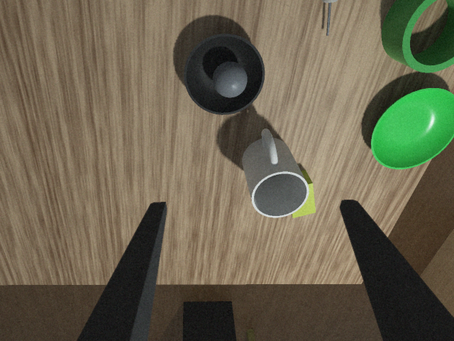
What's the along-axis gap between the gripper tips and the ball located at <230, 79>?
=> Roughly 27.3 cm ahead of the tips.
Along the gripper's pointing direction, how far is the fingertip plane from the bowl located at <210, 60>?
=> Something like 31.5 cm.
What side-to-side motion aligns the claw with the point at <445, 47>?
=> It's 26.9 cm right.
